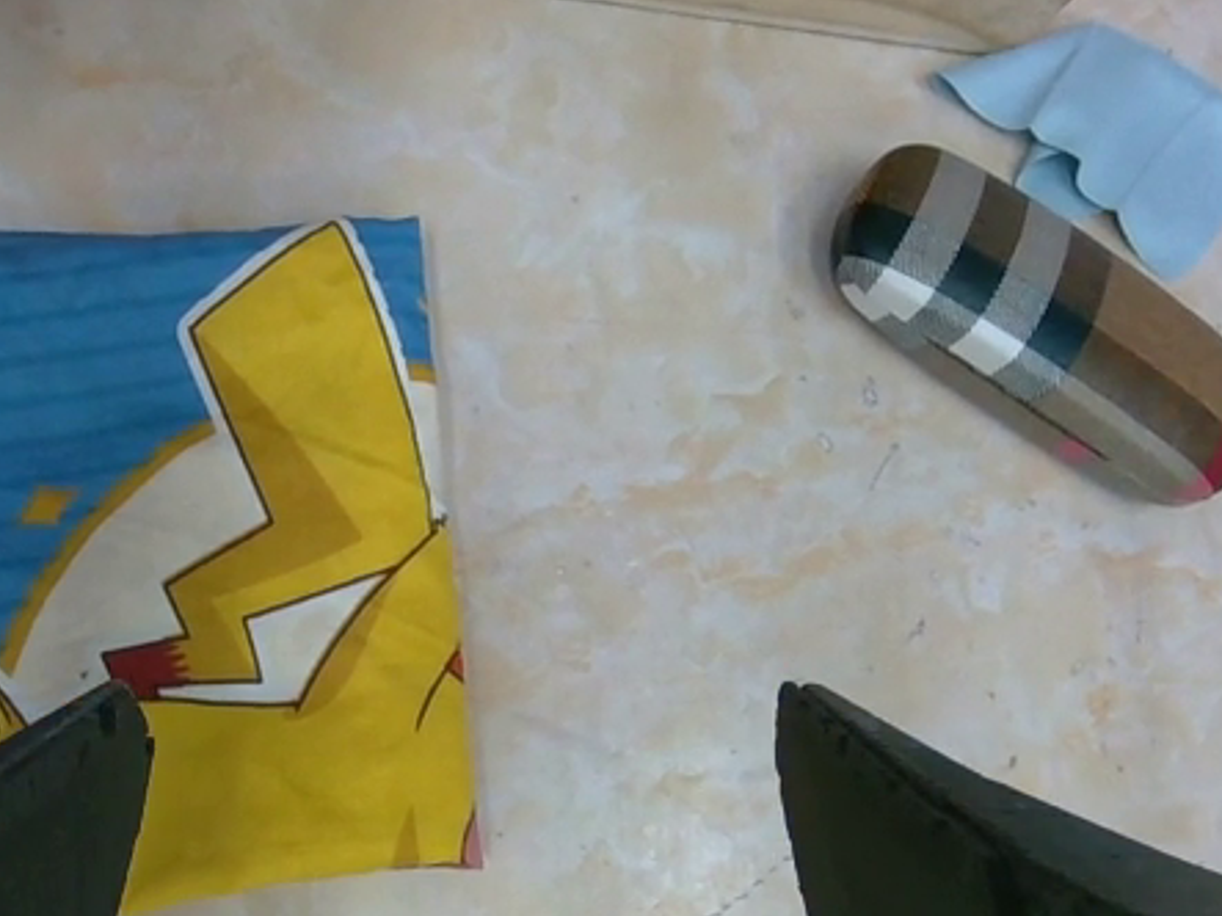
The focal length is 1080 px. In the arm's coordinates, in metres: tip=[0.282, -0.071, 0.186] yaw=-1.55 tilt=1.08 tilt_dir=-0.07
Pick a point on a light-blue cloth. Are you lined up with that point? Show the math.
Light-blue cloth: pixel (1137, 133)
Where the gripper would land if lowered vertically: (379, 755)
Gap right in the image: about 0.273 m
Gap up in the image: about 0.223 m
Image right, in the arm's axes = (cos(yaw), sin(yaw)) = (cos(-1.55), sin(-1.55)) = (0.021, -1.000)
Image up, in the arm's axes = (-sin(yaw), cos(yaw)) = (1.000, 0.021)
Move = gap right * image right + gap up * image up = 0.273 * (0.021, -1.000) + 0.223 * (1.000, 0.021) = (0.229, -0.268) m
Goal = tip + move = (0.282, -0.071) + (0.229, -0.268) = (0.511, -0.339) m
Length of the move = sqrt(0.229^2 + (-0.268)^2) = 0.353 m
Lined up (within 0.02 m)? 0.353 >= 0.02, so no
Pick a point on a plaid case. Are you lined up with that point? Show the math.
Plaid case: pixel (953, 263)
Where the gripper would land if lowered vertically: (379, 755)
Gap right in the image: about 0.175 m
Gap up in the image: about 0.150 m
Image right, in the arm's axes = (cos(yaw), sin(yaw)) = (cos(-1.55), sin(-1.55)) = (0.021, -1.000)
Image up, in the arm's axes = (-sin(yaw), cos(yaw)) = (1.000, 0.021)
Move = gap right * image right + gap up * image up = 0.175 * (0.021, -1.000) + 0.150 * (1.000, 0.021) = (0.154, -0.172) m
Goal = tip + move = (0.282, -0.071) + (0.154, -0.172) = (0.436, -0.243) m
Length of the move = sqrt(0.154^2 + (-0.172)^2) = 0.231 m
Lined up (within 0.02 m)? 0.231 >= 0.02, so no
